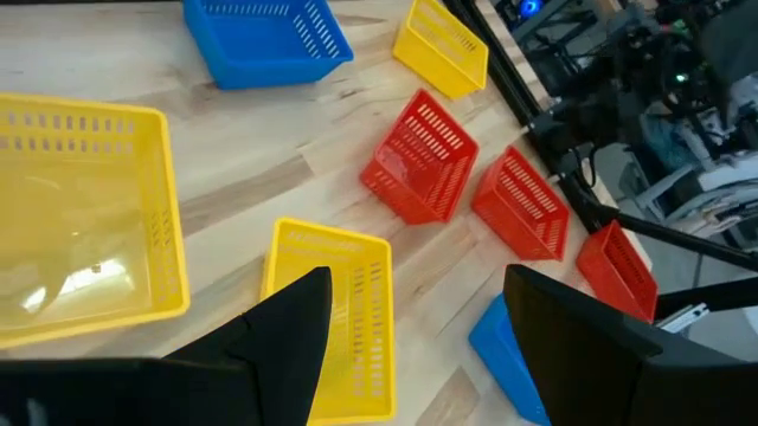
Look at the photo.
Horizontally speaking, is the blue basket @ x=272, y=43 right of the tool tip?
Nope
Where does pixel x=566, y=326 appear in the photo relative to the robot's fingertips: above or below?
Pixel x=566, y=326 appears below the robot's fingertips in the photo.
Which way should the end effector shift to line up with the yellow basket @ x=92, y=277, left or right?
Pretty sure it's left.
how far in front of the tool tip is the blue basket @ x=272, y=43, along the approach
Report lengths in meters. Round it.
0.39 m in the pointing direction.
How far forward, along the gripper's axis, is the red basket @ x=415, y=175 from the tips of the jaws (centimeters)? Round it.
40 cm forward.
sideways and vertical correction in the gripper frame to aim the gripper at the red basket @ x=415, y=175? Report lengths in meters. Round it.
To center the red basket @ x=415, y=175 on the tool axis, the gripper moves 0.03 m right and 0.07 m down.
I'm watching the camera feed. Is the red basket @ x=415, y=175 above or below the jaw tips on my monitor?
The red basket @ x=415, y=175 appears above the jaw tips in the image.
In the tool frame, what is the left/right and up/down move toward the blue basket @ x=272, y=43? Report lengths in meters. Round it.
It's 0.14 m left and 0.09 m up in the gripper's frame.
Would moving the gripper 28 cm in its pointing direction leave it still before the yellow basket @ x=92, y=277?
Nope
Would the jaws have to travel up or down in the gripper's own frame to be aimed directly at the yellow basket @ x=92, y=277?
Move the gripper down.
